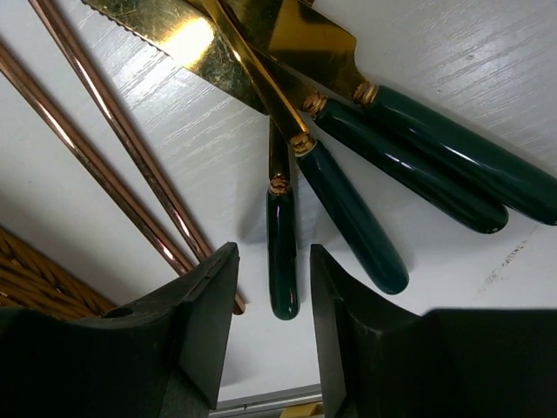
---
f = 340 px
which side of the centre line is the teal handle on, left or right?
Right.

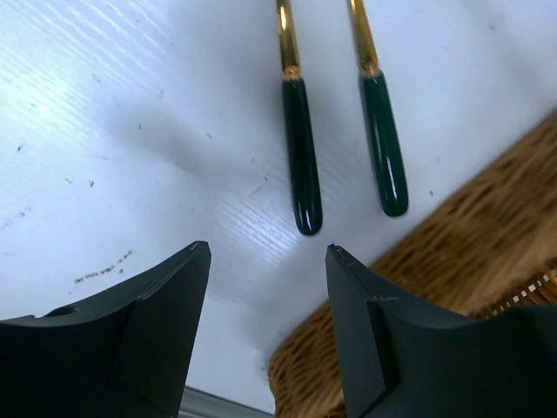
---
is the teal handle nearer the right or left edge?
Right.

